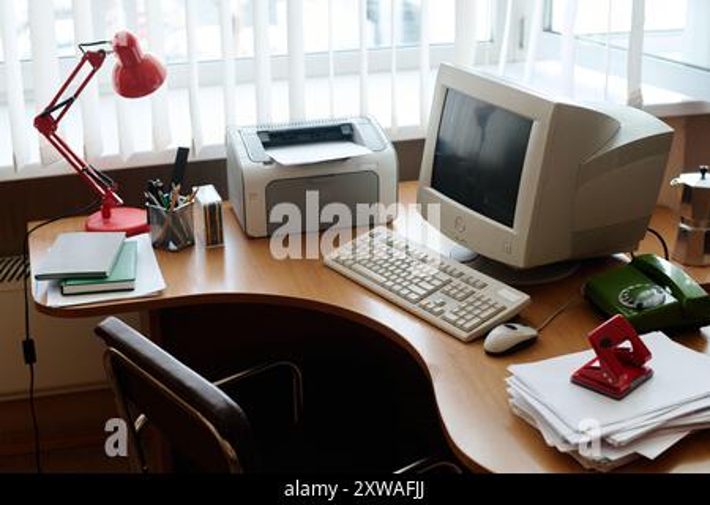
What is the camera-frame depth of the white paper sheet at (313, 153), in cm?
226.4
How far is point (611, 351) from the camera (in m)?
1.52
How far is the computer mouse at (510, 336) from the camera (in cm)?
169.7
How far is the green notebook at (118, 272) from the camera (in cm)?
195.4
